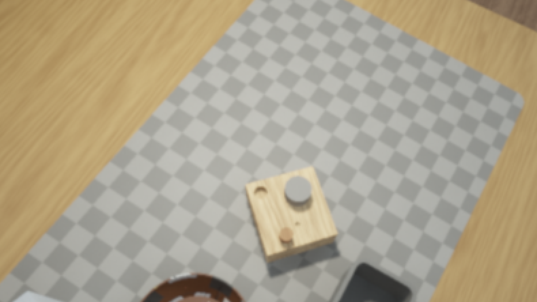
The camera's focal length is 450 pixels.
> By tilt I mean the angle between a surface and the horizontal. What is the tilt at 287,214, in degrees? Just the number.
0
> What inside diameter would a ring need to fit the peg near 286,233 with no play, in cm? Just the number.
1.6
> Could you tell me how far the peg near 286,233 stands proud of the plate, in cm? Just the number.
1.4
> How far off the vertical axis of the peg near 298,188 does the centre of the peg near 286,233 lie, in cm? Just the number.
5.6
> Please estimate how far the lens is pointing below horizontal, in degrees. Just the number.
64
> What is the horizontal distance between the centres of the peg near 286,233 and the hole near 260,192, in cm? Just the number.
6.3
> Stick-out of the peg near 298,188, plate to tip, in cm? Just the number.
1.9
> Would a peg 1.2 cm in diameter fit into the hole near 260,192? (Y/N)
Y
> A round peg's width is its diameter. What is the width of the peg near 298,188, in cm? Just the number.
3.3
